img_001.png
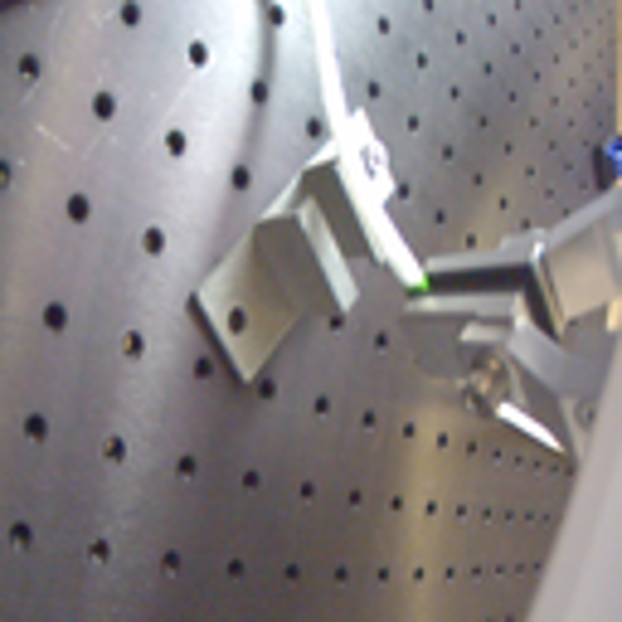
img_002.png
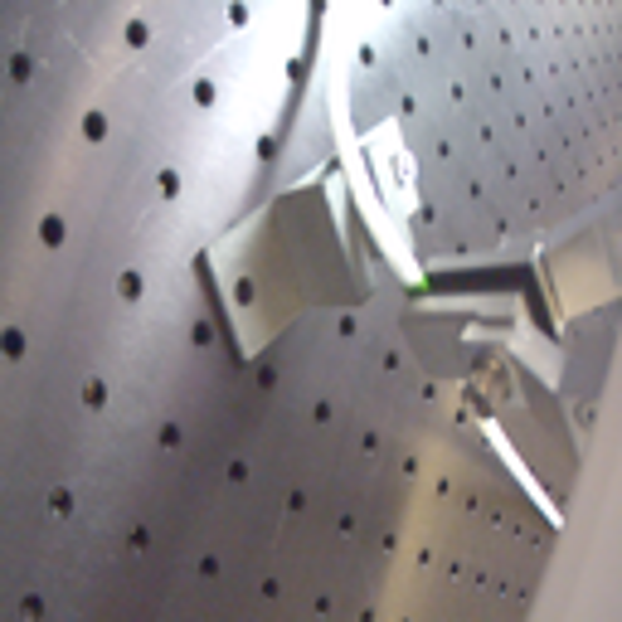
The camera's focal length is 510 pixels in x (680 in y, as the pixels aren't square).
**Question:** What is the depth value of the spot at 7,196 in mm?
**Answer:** Maybe 114 mm.

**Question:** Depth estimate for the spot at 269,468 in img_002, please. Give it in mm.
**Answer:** I'd estimate 163 mm.

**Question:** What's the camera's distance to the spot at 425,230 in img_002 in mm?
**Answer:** Estimated at 204 mm.

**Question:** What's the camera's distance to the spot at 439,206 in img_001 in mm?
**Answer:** Close to 226 mm.

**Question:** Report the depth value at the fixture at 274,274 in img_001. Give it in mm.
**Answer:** Around 171 mm.

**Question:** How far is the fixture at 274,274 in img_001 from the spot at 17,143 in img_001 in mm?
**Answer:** 88 mm or so.

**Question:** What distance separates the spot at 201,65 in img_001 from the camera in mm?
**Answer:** The camera is 161 mm from the spot at 201,65 in img_001.

